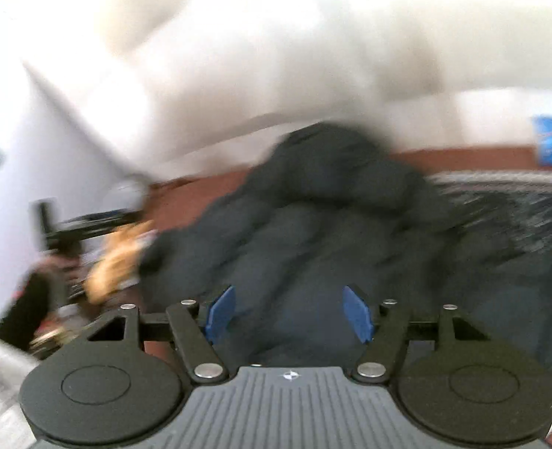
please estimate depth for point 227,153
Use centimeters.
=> About 72.2 centimeters
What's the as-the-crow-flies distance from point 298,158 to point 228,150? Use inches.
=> About 13.1 inches
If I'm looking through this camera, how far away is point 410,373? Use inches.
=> About 2.0 inches
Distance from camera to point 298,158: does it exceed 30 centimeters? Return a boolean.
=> True
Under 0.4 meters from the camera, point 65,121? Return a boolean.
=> False
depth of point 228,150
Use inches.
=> About 27.9 inches
